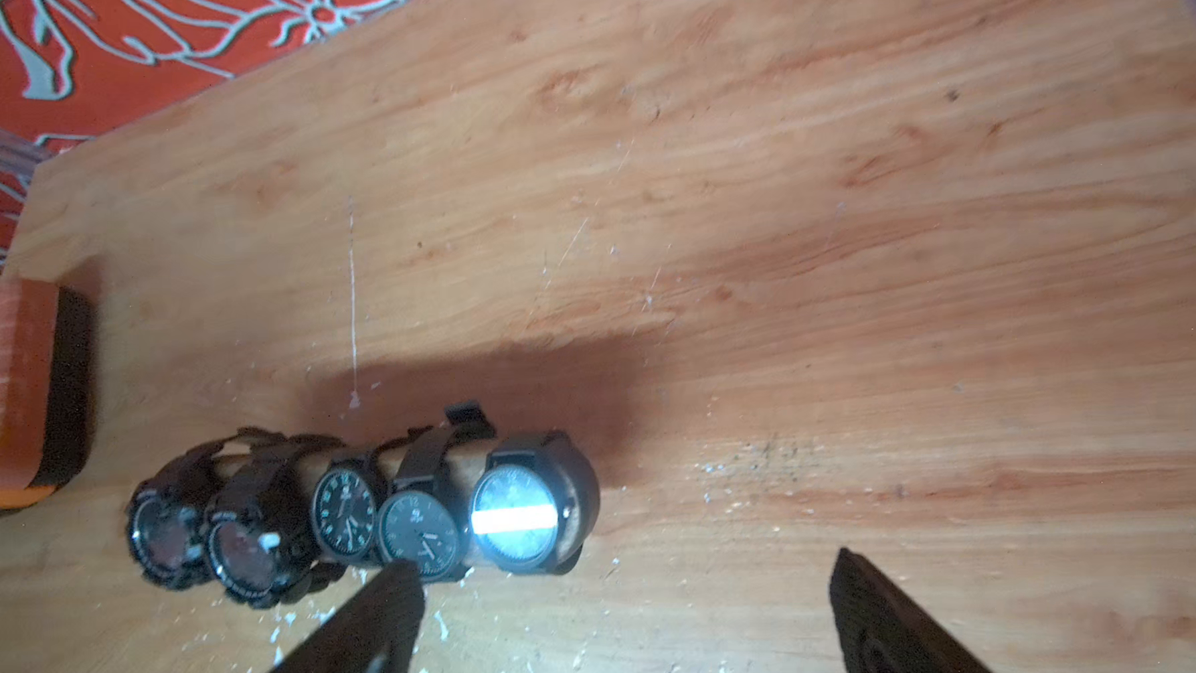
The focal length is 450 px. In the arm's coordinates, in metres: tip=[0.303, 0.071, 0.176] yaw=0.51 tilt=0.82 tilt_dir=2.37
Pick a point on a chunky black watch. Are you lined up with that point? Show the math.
Chunky black watch: pixel (171, 497)
Where the gripper would land if it went straight down: (718, 520)
Offset right in the image ≈ -0.266 m
Offset up in the image ≈ 0.009 m
Image right, in the arm's axes = (cos(yaw), sin(yaw)) = (cos(0.51), sin(0.51)) = (0.873, 0.488)
Image up, in the arm's axes = (-sin(yaw), cos(yaw)) = (-0.488, 0.873)
Move = offset right × image right + offset up × image up = -0.266 × (0.873, 0.488) + 0.009 × (-0.488, 0.873) = (-0.237, -0.122) m
Goal = tip + move = (0.303, 0.071) + (-0.237, -0.122) = (0.066, -0.051) m
Length of the move = √((-0.237)² + (-0.122)²) = 0.267 m
Lined up (within 0.02 m)? 0.267 ≥ 0.02, so no
